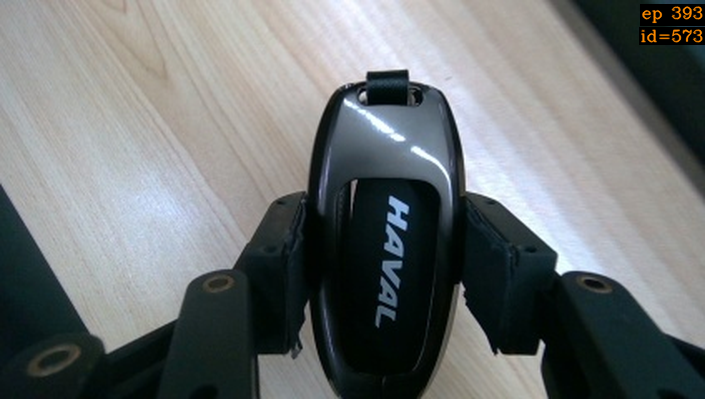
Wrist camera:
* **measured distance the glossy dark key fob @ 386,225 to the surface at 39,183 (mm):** 186
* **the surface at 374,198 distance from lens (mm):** 85
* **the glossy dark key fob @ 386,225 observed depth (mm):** 85
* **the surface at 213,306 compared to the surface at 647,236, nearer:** surface at 213,306
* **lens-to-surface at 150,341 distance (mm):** 63
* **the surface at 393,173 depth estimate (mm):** 84
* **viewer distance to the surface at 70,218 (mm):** 174
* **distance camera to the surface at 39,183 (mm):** 176
